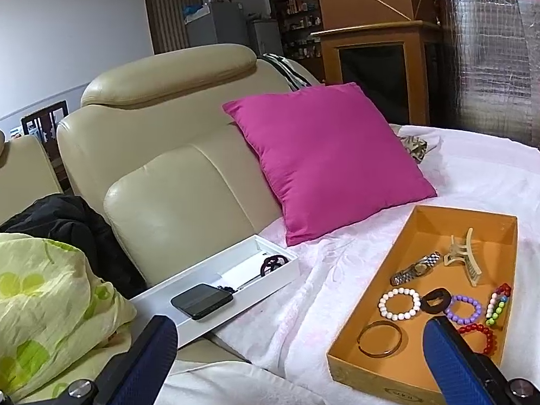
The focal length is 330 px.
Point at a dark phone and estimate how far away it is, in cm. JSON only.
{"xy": [199, 300], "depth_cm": 50.9}
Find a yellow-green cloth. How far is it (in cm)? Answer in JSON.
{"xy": [21, 320], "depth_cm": 24.7}
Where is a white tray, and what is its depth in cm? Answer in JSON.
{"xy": [239, 258], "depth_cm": 65.2}
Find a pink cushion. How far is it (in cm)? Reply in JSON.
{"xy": [335, 165], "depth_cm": 68.1}
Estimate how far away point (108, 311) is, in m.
0.37
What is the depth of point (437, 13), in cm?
102.9
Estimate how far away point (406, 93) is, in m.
1.11
